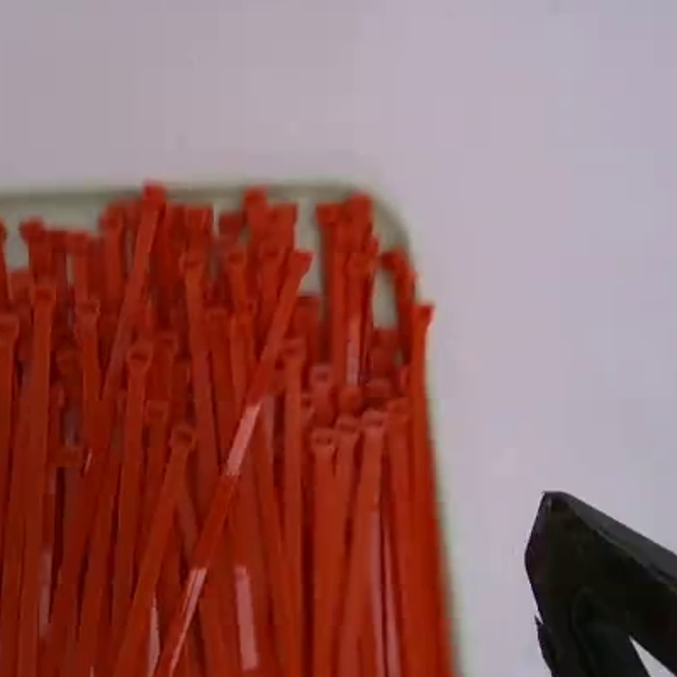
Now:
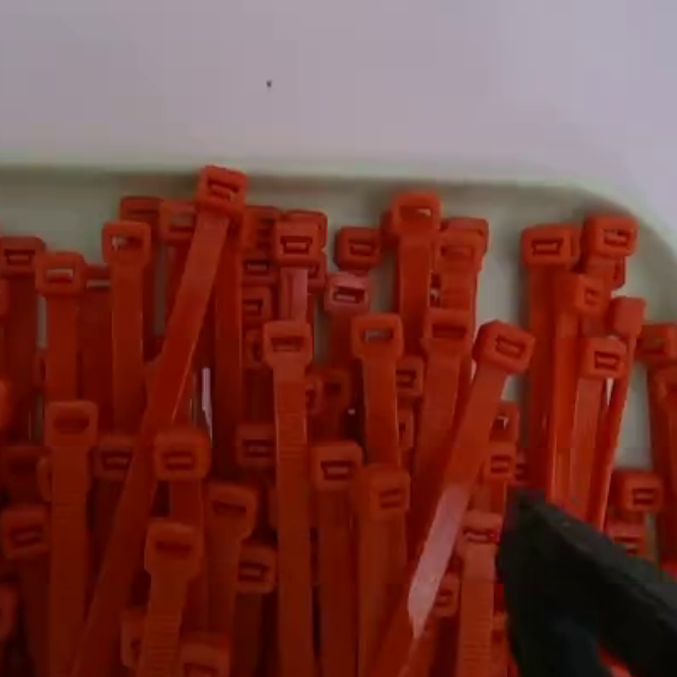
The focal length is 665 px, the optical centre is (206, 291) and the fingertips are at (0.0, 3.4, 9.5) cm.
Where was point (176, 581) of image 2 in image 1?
[141, 371]
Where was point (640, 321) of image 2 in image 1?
[377, 247]
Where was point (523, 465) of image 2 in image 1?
[323, 323]
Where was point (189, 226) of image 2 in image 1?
[140, 214]
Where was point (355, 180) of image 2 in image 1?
[227, 187]
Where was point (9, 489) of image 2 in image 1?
[59, 344]
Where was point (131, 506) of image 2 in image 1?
[119, 345]
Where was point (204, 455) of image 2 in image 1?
[153, 319]
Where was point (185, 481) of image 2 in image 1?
[143, 327]
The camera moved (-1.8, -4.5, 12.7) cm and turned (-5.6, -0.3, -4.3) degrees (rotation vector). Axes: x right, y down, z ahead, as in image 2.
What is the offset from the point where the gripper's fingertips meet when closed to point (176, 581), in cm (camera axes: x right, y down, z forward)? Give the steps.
Same point in image 1: (141, 371)
Lens distortion: small
Without the rotation = (141, 371) rotated by (5.6, 0.3, 4.3) degrees = (142, 301)
Shift in y = 301 − 581 = -280 px
Pixels from centre = 301 − 291 = 10 px
Depth = (focal length × move down − pixels from centre × move ahead) ÷ shift = (665 × (-4.5) − 10 × 12.7) ÷ (-280) = (-2992.5 − 127) ÷ (-280) = -3119.5 ÷ (-280) = 11.1 cm
Right of the camera = (x − centre x) × depth ÷ focal length = (176 − 206) × 11.1 ÷ 665 = -0.5 cm
Down from the camera = (y − centre y) × depth ÷ focal length = (581 − 291) × 11.1 ÷ 665 = 4.8 cm
From the fingertips = (right, down, depth) − fingertips = (-0.5, 4.8, 11.1) − (0.0, 3.4, 9.5) = (-0.5, 1.4, 1.6) cm
Is that point where the fingertips would close? no
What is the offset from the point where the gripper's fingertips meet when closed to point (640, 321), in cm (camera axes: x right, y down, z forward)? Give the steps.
Same point in image 1: (377, 247)
Lens distortion: small
Without the rotation = (377, 247) rotated by (5.6, 0.3, 4.3) degrees = (388, 194)
Shift in x = 388 − 640 = -252 px
Pixels from centre = 388 − 206 = 182 px
Depth = (focal length × move right − pixels from centre × move ahead) ÷ shift = (665 × (-1.8) − 182 × 12.7) ÷ (-252) = (-1197 − 2311.4) ÷ (-252) = -3508.4 ÷ (-252) = 13.9 cm
Right of the camera = (x − centre x) × depth ÷ focal length = (640 − 206) × 13.9 ÷ 665 = 9.1 cm
Down from the camera = (y − centre y) × depth ÷ focal length = (321 − 291) × 13.9 ÷ 665 = 0.6 cm
From the fingertips = (right, down, depth) − fingertips = (9.1, 0.6, 13.9) − (0.0, 3.4, 9.5) = (9.1, -2.8, 4.4) cm
Is that point where the fingertips would close? no
